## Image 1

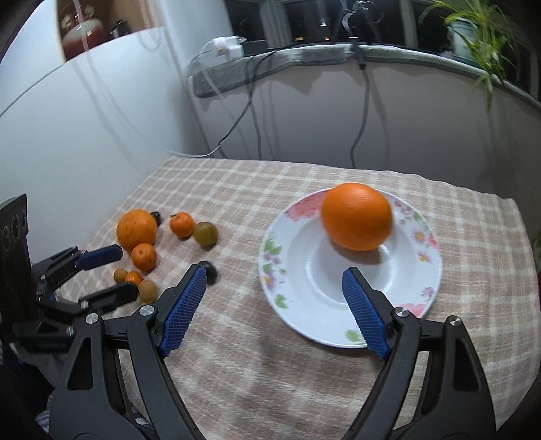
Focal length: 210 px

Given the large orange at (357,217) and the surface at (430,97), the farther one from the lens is the surface at (430,97).
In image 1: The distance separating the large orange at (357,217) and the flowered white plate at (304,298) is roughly 87 mm.
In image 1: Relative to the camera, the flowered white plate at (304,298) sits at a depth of 176 mm.
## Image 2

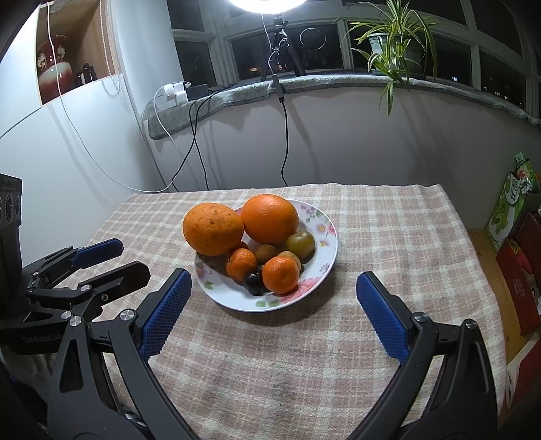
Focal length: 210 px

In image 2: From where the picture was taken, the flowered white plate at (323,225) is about 260 mm away.
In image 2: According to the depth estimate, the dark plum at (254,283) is 210 mm from the camera.
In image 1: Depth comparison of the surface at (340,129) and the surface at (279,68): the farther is the surface at (340,129).
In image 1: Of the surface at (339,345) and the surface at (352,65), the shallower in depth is the surface at (339,345).
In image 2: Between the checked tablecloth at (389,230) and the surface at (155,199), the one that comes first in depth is the checked tablecloth at (389,230).
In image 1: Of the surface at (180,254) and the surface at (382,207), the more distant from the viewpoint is the surface at (180,254).
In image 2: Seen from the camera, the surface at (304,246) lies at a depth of 238 mm.
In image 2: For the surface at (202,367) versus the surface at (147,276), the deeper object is the surface at (202,367).
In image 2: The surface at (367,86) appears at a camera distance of 356 mm.
